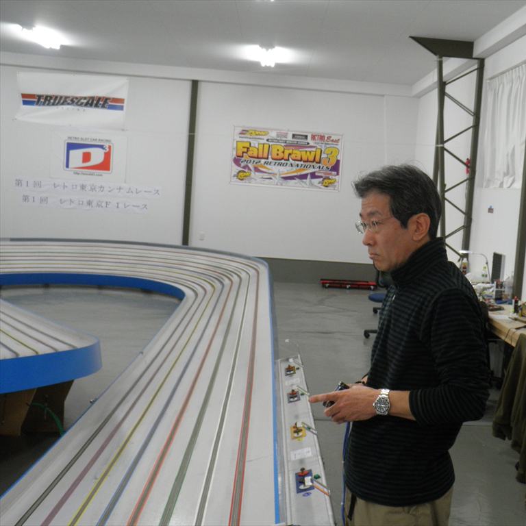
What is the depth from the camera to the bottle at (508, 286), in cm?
702.9
